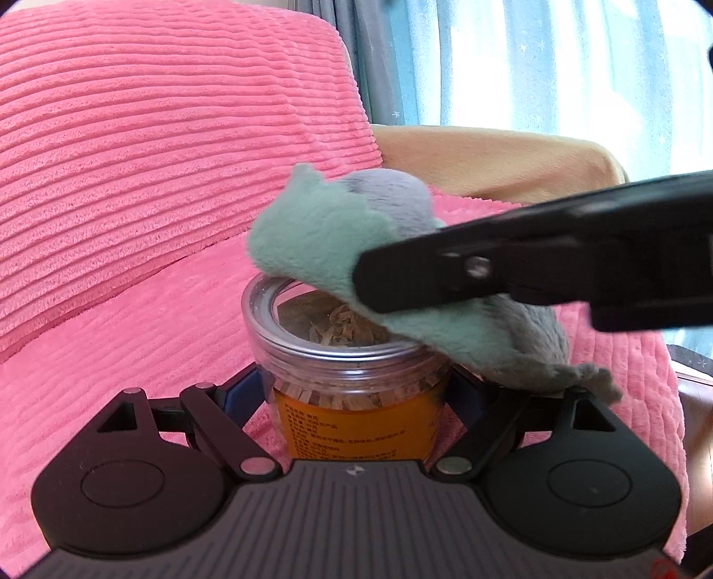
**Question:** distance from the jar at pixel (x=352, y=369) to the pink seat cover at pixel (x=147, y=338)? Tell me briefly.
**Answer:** I'd say 0.24 m.

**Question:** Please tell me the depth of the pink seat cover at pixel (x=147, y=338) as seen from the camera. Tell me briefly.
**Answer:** 0.24 m or so.

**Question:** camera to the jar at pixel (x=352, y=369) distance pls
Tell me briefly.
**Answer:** Estimated at 0.09 m.

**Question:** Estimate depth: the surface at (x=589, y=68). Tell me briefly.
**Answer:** 0.49 m.

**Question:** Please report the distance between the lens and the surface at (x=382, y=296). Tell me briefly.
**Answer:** It's 0.09 m away.

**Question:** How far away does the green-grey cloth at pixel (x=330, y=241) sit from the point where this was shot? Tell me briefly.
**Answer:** Looks like 0.11 m.

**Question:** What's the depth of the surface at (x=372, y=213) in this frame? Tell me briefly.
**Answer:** Close to 0.10 m.

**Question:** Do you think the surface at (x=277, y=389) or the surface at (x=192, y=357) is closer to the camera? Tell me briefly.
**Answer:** The surface at (x=277, y=389) is in front.

